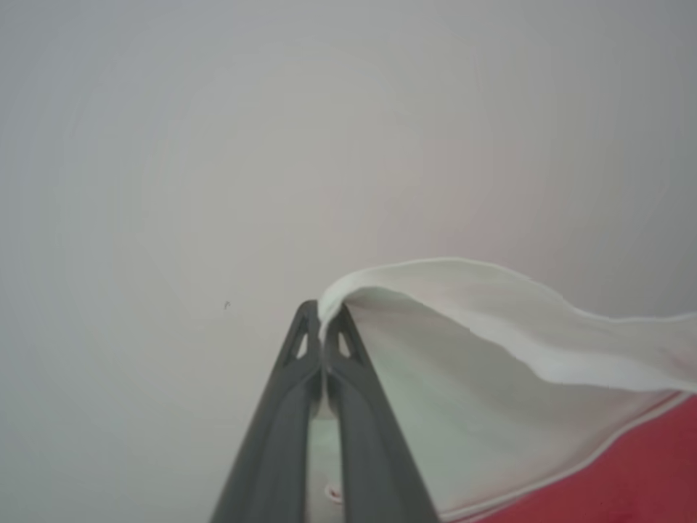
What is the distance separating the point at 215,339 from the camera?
33.5 centimetres

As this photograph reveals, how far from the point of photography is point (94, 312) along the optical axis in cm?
33.2

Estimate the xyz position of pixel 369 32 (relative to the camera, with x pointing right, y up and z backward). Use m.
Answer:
(0.020, 0.212, -0.320)

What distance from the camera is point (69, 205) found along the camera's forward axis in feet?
1.026

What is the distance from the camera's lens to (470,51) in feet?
1.092

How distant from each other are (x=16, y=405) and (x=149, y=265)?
23.3cm

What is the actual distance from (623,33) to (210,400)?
1.805ft

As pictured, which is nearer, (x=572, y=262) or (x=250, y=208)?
(x=250, y=208)

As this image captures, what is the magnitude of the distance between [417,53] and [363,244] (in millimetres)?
185

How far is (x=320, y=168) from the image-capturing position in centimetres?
29.5

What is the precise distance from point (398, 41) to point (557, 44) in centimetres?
14.8

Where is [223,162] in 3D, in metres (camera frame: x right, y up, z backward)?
(-0.107, 0.085, -0.294)

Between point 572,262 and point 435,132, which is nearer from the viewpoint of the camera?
point 435,132

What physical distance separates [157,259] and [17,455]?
305mm

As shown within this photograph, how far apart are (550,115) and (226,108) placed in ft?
0.941

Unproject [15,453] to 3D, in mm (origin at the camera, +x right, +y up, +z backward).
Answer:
(-377, -219, -368)

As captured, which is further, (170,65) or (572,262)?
(572,262)

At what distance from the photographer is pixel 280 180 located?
0.297 metres

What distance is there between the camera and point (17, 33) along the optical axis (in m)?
0.273

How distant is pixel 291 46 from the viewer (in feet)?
1.001

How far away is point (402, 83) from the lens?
31.2cm
